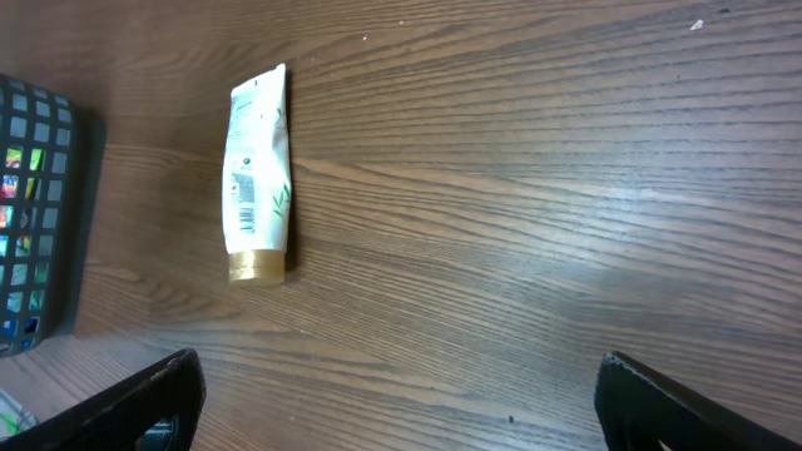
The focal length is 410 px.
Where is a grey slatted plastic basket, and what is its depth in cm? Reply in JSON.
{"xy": [52, 132], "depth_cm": 50.4}
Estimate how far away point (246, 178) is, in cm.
37.2
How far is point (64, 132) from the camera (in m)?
0.516
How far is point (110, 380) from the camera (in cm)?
52.7
